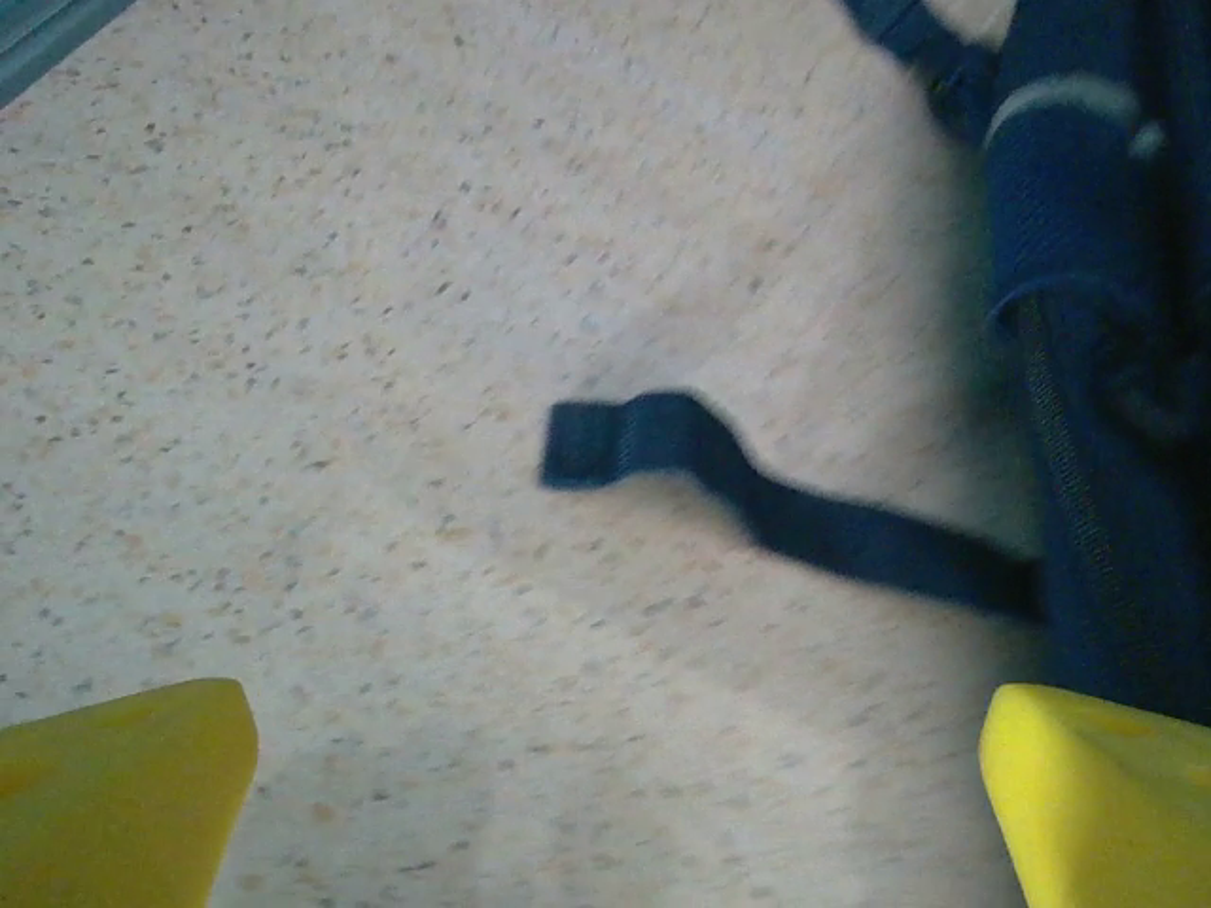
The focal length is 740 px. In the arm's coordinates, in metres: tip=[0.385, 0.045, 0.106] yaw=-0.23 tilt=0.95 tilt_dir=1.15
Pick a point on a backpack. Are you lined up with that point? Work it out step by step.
Backpack: pixel (1107, 379)
Going straight down, the gripper lands at: (517, 760)
Error right in the image: about 0.140 m
Error up in the image: about 0.091 m
Image right, in the arm's axes = (cos(yaw), sin(yaw)) = (cos(-0.23), sin(-0.23)) = (0.974, -0.228)
Image up, in the arm's axes = (-sin(yaw), cos(yaw)) = (0.228, 0.974)
Move = error right * image right + error up * image up = 0.140 * (0.974, -0.228) + 0.091 * (0.228, 0.974) = (0.157, 0.057) m
New position = tip + move = (0.385, 0.045) + (0.157, 0.057) = (0.542, 0.102) m
Length of the move = sqrt(0.157^2 + 0.057^2) = 0.167 m
Lined up (within 0.02 m)? 0.167 >= 0.02, so no
